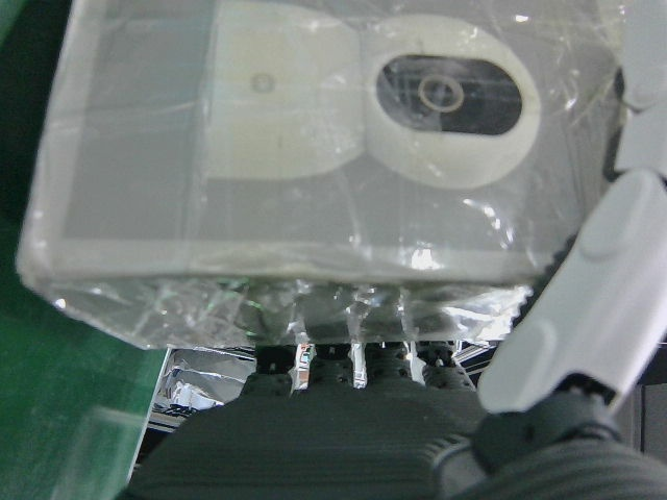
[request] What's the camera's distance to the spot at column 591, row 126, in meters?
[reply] 0.090 meters
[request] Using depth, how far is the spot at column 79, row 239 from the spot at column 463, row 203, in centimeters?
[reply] 6.4 centimeters
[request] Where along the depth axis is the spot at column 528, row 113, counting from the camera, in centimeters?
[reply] 8.9 centimeters
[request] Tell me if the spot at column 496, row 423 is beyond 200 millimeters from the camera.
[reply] no
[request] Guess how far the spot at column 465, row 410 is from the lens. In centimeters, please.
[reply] 10.2 centimeters
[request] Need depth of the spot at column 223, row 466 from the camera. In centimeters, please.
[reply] 8.8 centimeters
